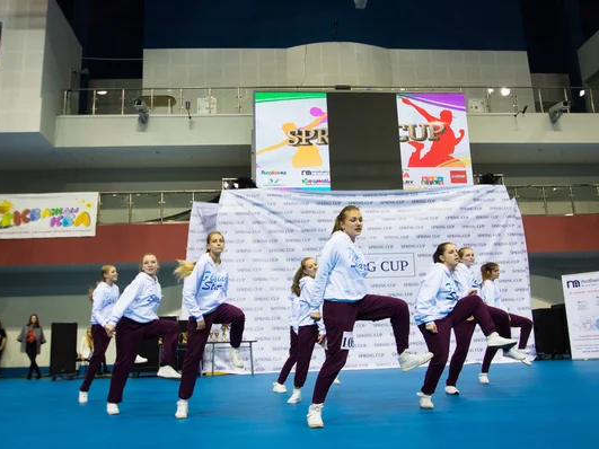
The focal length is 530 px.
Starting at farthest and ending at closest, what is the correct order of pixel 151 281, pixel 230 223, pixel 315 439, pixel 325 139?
pixel 325 139, pixel 230 223, pixel 151 281, pixel 315 439

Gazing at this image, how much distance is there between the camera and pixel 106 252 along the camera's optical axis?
553 inches

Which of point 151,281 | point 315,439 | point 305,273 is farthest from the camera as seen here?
point 305,273

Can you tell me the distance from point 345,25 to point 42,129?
34.8 feet

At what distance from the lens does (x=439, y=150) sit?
13.8 m

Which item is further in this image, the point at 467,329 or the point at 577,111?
the point at 577,111

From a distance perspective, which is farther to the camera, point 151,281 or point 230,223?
point 230,223

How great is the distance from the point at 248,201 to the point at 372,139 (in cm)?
372

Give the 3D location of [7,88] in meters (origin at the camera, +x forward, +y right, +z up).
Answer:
(15.35, -8.43, 3.92)

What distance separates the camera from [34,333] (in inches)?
554

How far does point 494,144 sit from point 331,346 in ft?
48.6

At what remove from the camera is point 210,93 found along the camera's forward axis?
17.5m

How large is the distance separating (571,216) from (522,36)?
28.3 ft

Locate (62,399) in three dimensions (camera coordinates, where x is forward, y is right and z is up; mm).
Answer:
(7299, -3249, -2406)

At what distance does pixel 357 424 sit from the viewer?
4.29 meters

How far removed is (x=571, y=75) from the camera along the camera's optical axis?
67.6ft

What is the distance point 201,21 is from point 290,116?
8160 mm

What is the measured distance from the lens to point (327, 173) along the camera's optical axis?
1310 centimetres

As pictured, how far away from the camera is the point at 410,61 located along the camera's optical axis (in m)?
19.1

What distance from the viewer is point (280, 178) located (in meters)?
13.2

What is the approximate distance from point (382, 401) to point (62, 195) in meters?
10.9

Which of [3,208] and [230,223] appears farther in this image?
[3,208]

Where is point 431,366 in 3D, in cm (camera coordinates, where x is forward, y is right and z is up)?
(504, 124, -134)
